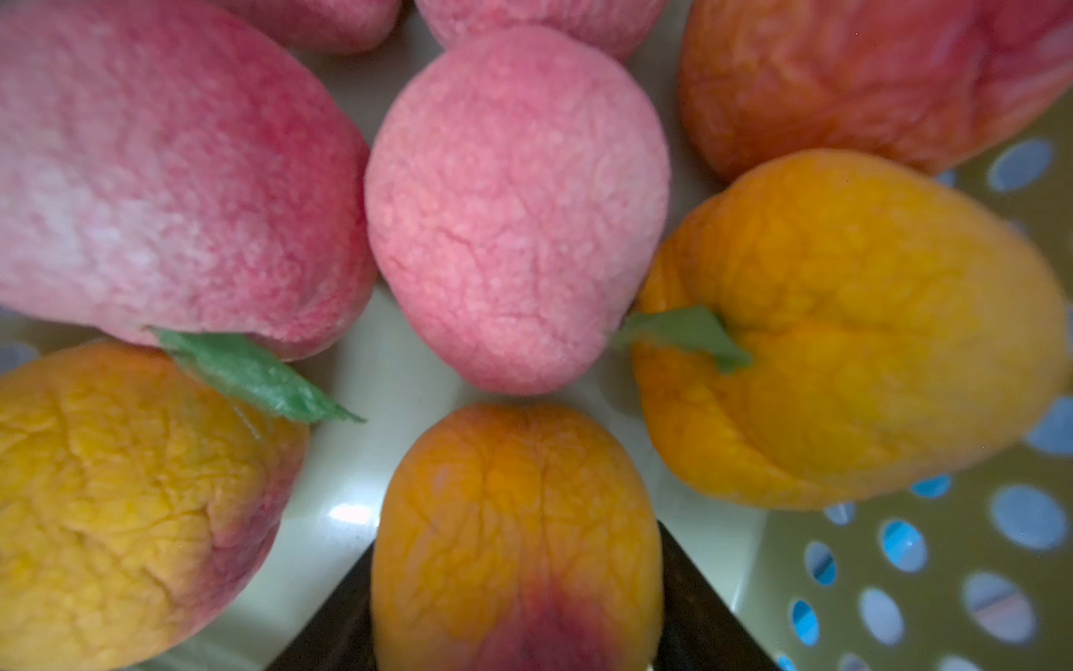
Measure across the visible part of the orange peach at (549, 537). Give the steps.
Actual span ~ 5.1 cm
Opposite edges: (377, 537), (659, 537)
Span in the image = 659 - 377 = 282 px
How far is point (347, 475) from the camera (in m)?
0.117
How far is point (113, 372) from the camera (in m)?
0.076
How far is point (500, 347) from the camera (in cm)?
6.3
